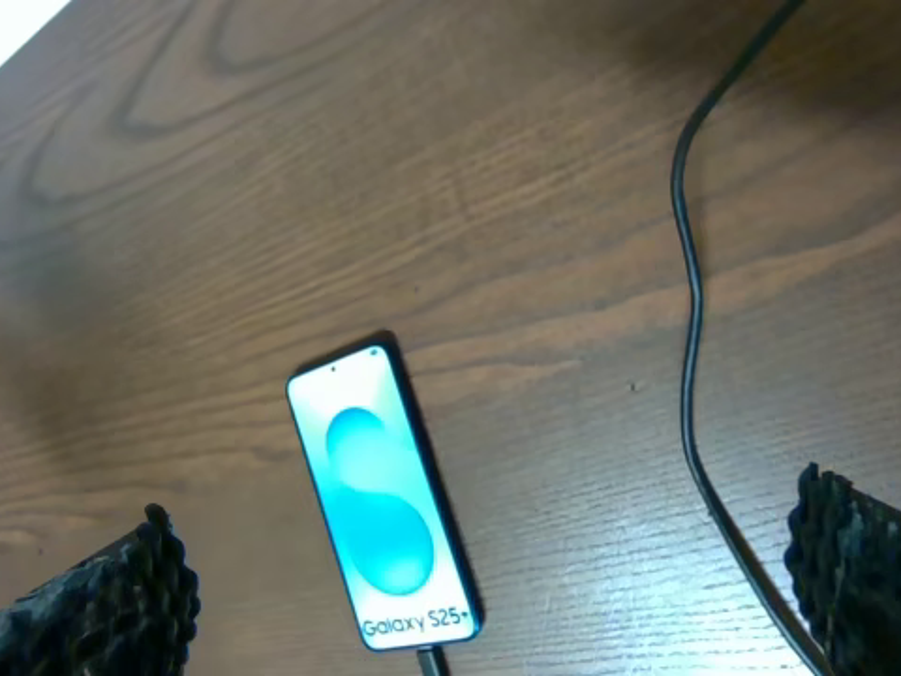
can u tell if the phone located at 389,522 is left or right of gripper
left
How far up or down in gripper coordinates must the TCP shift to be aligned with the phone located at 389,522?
down 0.15 m
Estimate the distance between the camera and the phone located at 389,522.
about 0.32 m
